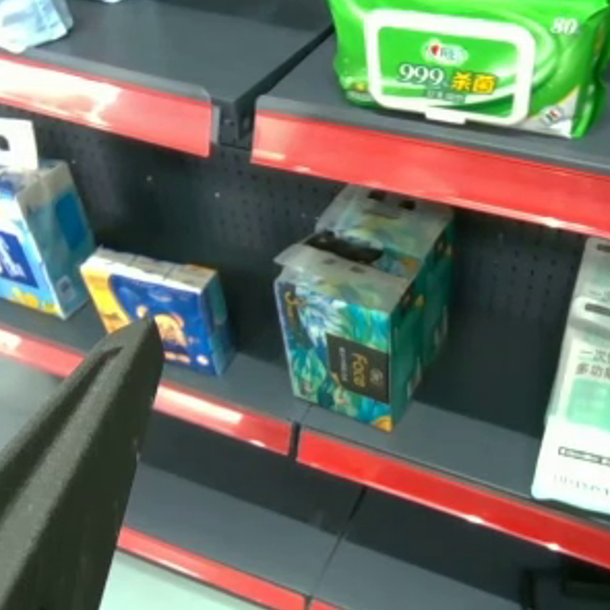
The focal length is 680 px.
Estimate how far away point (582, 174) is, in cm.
44.1
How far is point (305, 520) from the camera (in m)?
1.05
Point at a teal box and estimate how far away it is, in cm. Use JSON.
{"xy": [15, 207], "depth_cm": 75.6}
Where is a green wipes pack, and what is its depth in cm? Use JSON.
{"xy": [455, 56], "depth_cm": 43.7}
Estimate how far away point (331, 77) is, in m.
0.53
